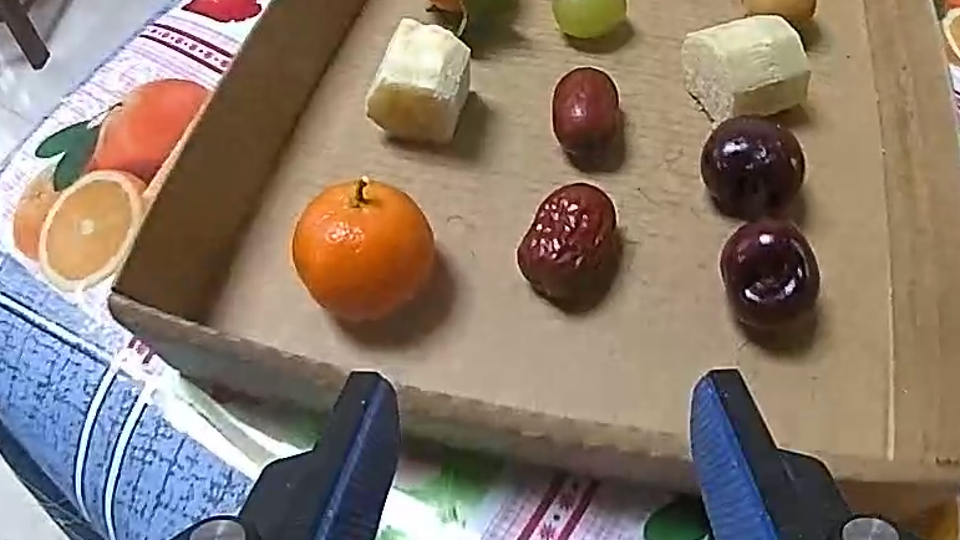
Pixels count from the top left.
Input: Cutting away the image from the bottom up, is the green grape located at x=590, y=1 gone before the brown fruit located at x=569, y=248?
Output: no
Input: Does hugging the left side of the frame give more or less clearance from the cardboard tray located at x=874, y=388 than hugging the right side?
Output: more
